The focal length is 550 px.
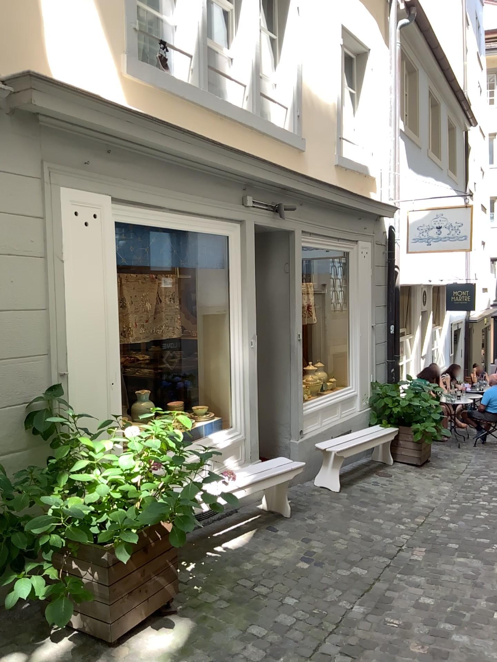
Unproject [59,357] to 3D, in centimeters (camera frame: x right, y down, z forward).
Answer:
(-115, 17, 336)

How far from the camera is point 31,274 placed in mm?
3170

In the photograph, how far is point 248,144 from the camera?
15.9 ft

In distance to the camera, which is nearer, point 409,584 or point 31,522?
point 31,522

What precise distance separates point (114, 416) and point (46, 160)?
5.29ft

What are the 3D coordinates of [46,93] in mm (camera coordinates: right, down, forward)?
(-1113, -1295, 3027)

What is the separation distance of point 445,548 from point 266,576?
1.52 metres

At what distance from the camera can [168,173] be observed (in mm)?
4156

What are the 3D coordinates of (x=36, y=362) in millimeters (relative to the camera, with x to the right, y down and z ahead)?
(-1249, 193, 3234)

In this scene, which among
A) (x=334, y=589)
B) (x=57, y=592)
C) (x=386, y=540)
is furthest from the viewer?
(x=386, y=540)

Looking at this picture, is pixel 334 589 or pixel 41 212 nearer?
pixel 41 212

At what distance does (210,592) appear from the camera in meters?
3.37

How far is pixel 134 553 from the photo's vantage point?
290 cm

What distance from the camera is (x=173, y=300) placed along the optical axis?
4.83 metres

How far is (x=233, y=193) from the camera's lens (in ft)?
15.9

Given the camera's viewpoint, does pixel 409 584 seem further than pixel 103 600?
Yes

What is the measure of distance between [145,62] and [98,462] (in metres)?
2.79

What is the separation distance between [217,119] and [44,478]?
10.5ft

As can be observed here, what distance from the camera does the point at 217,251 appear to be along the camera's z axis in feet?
16.0

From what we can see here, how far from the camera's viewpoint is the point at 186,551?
152 inches

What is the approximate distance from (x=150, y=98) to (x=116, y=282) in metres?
1.34

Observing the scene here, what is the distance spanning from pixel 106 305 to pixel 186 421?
1047mm

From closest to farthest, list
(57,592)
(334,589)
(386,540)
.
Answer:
(57,592) < (334,589) < (386,540)
